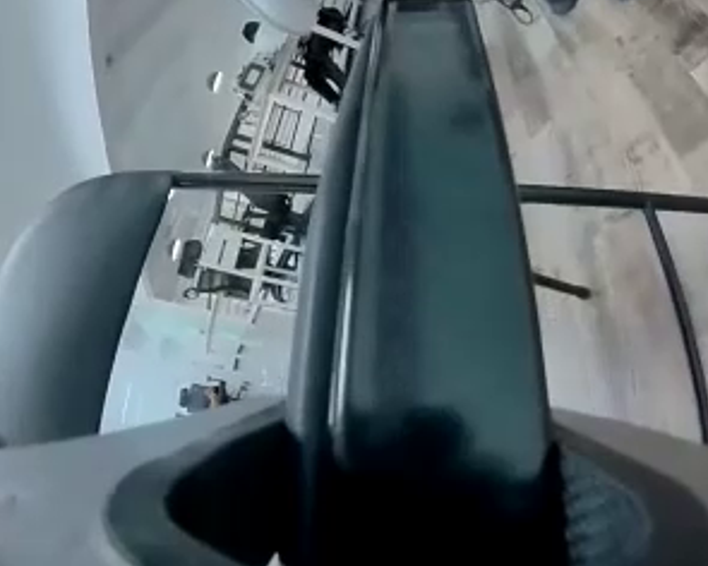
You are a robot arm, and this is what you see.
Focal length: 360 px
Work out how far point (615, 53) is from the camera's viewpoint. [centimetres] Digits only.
57.9
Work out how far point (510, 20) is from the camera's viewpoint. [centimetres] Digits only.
98.6
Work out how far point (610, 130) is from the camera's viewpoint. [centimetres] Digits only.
59.4
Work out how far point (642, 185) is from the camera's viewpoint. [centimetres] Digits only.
52.2
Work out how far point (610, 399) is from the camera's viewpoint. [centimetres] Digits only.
53.6
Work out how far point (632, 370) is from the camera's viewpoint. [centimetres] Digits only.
50.7
